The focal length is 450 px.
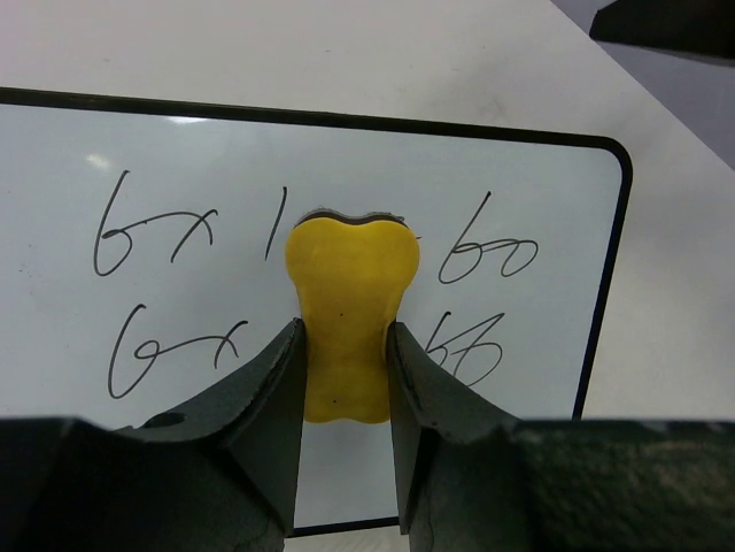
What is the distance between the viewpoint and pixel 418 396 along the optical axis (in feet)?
0.297

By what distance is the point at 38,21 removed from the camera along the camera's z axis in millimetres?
348

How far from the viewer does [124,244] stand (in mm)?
179

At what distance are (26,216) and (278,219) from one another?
94 mm

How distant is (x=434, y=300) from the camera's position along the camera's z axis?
0.705ft

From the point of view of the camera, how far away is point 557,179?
211mm

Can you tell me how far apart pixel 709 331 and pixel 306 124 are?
0.380 metres

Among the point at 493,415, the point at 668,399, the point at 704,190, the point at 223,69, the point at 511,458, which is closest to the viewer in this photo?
the point at 511,458

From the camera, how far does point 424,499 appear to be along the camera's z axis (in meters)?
0.031

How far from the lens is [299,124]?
0.182 m

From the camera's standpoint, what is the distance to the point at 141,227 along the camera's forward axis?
0.587 ft

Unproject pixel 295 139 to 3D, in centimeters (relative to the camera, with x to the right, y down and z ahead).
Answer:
(-2.8, -5.7, 18.2)

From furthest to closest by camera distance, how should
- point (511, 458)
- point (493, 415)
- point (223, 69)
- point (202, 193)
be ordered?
point (223, 69) > point (202, 193) > point (493, 415) > point (511, 458)

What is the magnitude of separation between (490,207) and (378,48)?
27.6 centimetres

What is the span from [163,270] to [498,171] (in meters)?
0.152

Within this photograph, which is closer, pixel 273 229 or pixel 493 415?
pixel 493 415

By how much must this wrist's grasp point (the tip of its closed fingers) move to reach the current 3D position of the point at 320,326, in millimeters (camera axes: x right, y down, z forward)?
(-9, -3, -7)

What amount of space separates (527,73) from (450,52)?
0.081 m

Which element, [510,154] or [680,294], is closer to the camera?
[510,154]

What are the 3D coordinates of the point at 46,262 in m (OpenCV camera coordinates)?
(-0.125, -0.007, 0.175)

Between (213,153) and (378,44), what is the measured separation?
0.985 feet

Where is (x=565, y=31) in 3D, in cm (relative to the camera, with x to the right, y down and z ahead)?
(21.6, -26.8, 48.0)

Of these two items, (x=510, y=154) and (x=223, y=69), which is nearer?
(x=510, y=154)

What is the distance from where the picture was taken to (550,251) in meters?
0.220

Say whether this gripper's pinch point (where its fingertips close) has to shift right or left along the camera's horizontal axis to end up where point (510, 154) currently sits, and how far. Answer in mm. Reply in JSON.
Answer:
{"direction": "right", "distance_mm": 71}

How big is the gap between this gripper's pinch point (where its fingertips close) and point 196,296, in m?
0.079

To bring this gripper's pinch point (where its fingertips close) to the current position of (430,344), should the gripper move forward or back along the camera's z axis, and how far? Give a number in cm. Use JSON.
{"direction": "forward", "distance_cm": 7.1}
